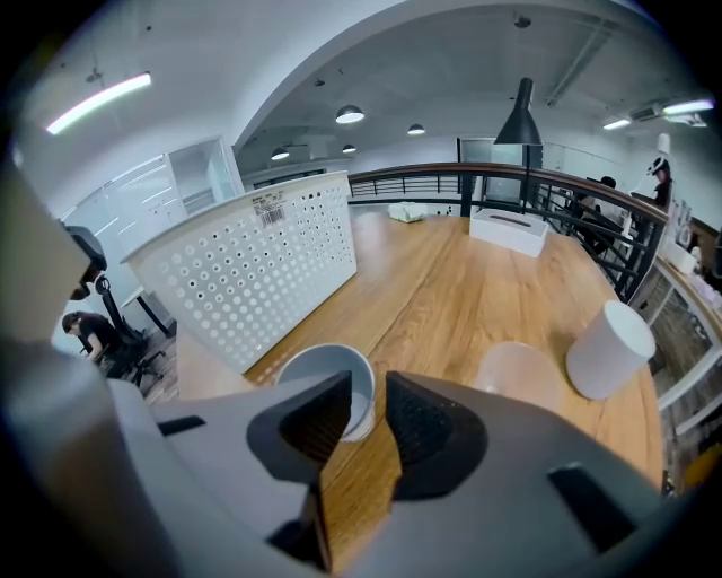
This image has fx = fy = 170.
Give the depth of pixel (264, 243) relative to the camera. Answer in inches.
7.5
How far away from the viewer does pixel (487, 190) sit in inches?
195.5
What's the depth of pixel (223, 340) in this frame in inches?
6.8
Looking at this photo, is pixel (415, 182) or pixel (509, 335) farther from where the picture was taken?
pixel (415, 182)
